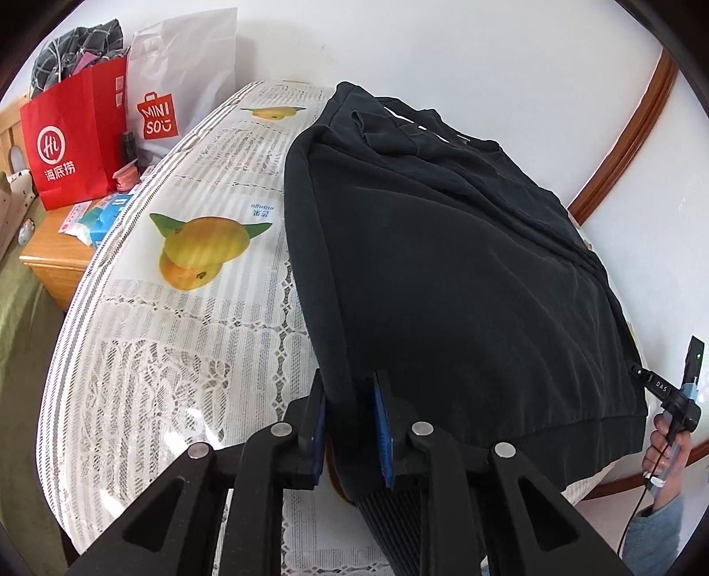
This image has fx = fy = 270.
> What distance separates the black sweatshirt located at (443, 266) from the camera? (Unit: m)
0.168 m.
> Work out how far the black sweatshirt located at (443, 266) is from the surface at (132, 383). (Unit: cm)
18.7 cm.
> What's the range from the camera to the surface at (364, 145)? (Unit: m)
0.222 m.
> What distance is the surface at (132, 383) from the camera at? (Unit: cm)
9.1 cm.
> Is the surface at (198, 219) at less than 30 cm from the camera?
Yes.
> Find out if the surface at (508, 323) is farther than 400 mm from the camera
No.
